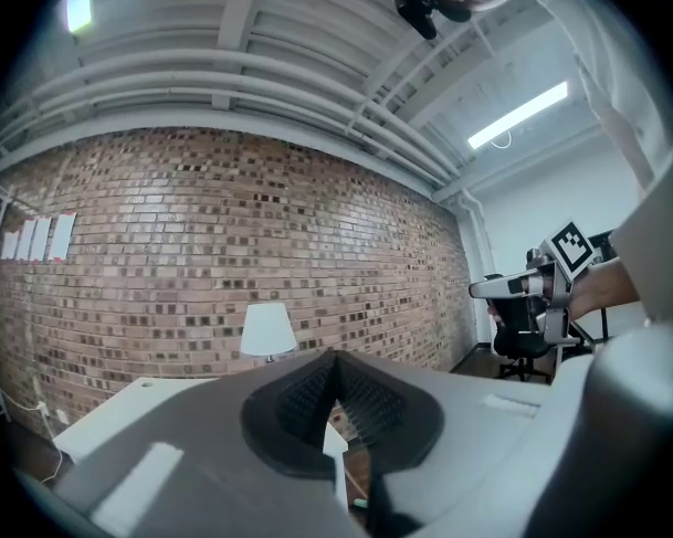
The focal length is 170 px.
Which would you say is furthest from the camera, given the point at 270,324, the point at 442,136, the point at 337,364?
the point at 442,136

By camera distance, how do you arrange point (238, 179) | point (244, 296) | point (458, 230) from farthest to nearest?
point (458, 230)
point (238, 179)
point (244, 296)

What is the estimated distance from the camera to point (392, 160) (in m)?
1.903

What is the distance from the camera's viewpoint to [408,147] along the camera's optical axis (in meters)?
1.439

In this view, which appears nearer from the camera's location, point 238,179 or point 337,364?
point 337,364

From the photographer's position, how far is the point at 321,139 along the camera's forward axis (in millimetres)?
1334

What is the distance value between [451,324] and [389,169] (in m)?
2.049

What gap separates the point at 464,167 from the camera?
83.00 inches

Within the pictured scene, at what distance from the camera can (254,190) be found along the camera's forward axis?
36.85 inches

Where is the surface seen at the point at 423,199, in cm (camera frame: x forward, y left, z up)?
(209.1, -122.3, 97.6)

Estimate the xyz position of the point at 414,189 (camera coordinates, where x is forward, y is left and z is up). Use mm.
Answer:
(2006, -1056, 1071)

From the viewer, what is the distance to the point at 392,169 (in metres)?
1.829

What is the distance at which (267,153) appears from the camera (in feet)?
3.393

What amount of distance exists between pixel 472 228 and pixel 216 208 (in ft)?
11.952

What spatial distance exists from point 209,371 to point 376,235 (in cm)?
147.0

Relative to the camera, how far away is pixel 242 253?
32.95 inches

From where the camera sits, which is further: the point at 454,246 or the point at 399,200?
the point at 454,246

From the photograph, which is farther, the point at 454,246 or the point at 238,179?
the point at 454,246

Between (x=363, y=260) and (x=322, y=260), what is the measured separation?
346 mm

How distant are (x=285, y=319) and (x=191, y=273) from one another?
0.567 meters

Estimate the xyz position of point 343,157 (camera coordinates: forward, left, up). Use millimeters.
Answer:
(1420, -66, 1068)

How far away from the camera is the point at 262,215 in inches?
36.74

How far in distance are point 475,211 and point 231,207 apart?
3.274 metres
